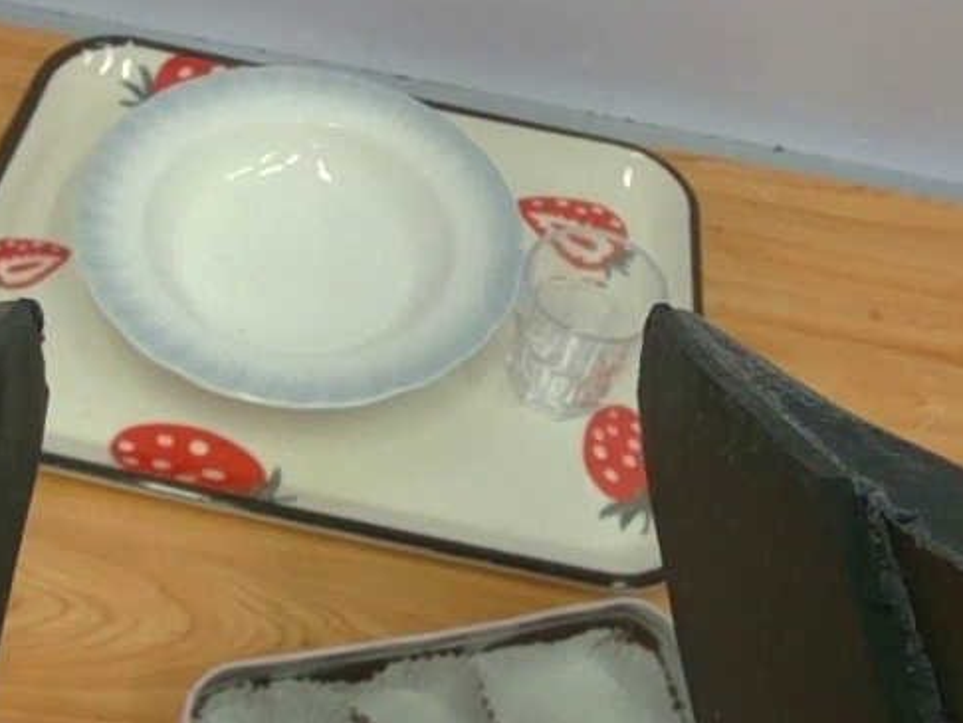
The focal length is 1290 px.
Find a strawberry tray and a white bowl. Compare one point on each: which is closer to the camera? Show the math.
Strawberry tray: pixel (438, 470), depth ≈ 55.9 cm
White bowl: pixel (298, 226), depth ≈ 62.8 cm
Comparison: 55.9 < 62.8
Closer: strawberry tray
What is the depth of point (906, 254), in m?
0.70
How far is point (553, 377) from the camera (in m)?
0.58
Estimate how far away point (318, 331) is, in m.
0.59
